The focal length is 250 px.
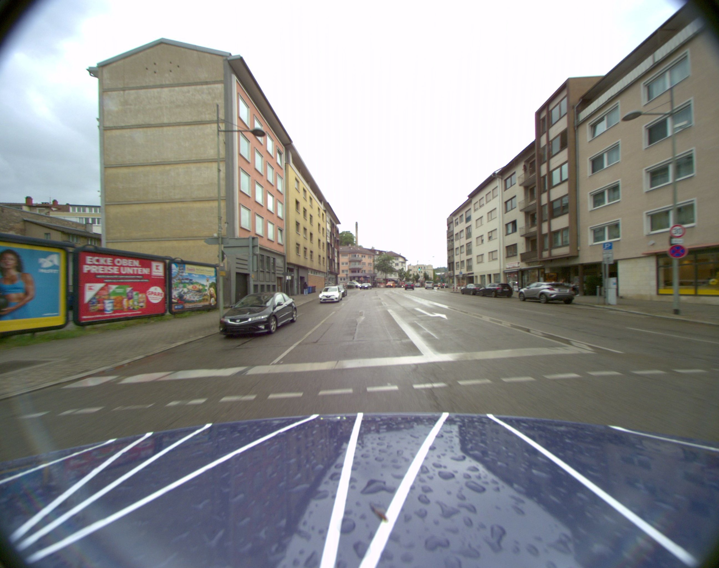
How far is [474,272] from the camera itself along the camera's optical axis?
4325 centimetres

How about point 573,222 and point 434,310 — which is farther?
point 573,222

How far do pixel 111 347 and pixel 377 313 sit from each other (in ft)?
34.5

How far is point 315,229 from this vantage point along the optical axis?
4058 centimetres

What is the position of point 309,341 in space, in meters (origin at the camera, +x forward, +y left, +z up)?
(7.93, 1.60, -1.71)

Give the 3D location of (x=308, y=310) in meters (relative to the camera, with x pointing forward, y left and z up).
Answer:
(17.55, 3.61, -1.63)

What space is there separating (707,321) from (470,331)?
10.1 meters

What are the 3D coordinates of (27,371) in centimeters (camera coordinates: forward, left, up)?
(560, 739, -188)

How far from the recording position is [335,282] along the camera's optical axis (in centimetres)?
6092

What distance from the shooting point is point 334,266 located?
190 feet

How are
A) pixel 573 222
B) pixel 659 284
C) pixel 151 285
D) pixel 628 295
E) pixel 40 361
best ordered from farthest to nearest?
pixel 573 222
pixel 628 295
pixel 659 284
pixel 151 285
pixel 40 361

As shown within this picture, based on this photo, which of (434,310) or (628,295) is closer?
(434,310)

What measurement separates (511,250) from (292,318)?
32716mm

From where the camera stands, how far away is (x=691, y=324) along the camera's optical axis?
30.6 feet

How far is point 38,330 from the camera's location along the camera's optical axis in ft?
25.6

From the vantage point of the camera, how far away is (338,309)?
1736 cm

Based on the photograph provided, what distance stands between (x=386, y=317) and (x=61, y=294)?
11.8 m

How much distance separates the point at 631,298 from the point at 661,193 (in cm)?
681

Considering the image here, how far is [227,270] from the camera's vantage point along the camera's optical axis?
59.5 feet

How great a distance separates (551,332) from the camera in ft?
25.2

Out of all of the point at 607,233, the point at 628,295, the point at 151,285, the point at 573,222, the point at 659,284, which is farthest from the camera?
the point at 573,222

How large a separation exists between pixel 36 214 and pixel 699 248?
66.7 meters
